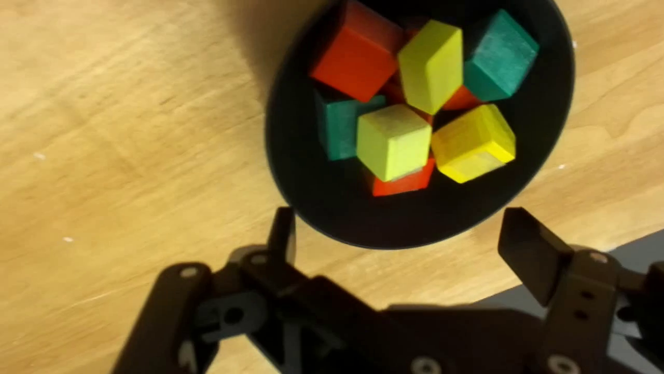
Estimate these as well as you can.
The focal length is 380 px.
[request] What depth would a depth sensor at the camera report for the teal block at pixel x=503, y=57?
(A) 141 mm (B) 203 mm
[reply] (B) 203 mm
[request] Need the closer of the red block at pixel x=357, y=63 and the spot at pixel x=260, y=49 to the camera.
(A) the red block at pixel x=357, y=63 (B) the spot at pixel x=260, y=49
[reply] (A) the red block at pixel x=357, y=63
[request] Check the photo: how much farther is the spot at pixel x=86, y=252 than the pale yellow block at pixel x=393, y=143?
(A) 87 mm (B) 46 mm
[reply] (A) 87 mm
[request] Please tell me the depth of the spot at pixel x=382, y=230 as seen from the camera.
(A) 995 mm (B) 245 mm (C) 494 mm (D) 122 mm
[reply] (B) 245 mm
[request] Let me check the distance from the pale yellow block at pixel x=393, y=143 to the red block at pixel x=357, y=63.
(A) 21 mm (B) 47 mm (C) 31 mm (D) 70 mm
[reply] (B) 47 mm
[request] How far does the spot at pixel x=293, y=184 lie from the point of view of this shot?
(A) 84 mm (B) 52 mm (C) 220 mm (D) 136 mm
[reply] (C) 220 mm
